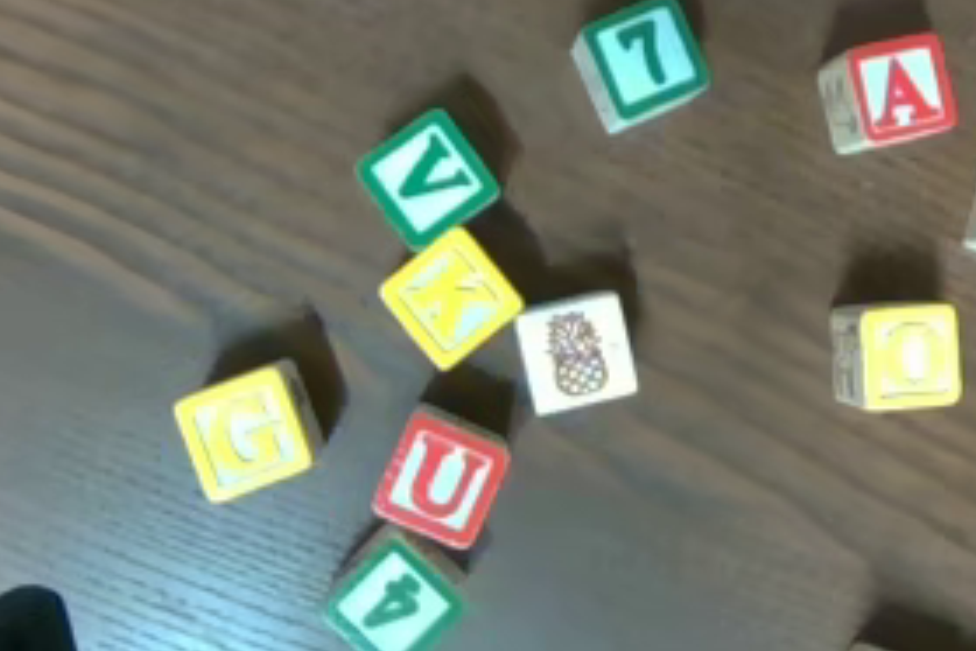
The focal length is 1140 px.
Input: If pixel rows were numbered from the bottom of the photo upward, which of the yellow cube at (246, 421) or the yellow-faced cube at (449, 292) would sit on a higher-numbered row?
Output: The yellow-faced cube
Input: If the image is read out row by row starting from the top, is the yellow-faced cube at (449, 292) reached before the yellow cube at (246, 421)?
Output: Yes
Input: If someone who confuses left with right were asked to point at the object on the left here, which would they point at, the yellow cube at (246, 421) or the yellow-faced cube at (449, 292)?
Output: The yellow-faced cube
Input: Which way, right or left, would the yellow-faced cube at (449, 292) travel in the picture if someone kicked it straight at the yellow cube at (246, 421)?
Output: Left
